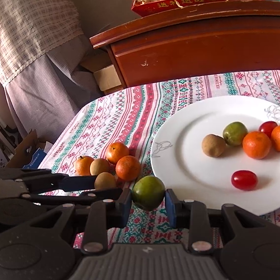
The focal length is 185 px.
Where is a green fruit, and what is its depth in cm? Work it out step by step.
Position in the image: (148, 195)
Endpoints: (138, 207), (158, 178)
Size in the image = sqrt((158 - 138)**2 + (207 - 178)**2) = 35 px
Physical size ~ 2.8 cm
Depth = focal length * physical size / size in the image = 185 * 2.8 / 35 = 14.8 cm
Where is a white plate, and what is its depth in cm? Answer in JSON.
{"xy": [174, 156], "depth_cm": 22.4}
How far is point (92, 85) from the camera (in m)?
0.558
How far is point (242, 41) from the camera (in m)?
0.270
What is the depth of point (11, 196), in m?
0.128
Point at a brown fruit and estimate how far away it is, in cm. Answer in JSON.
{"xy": [213, 145], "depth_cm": 19.4}
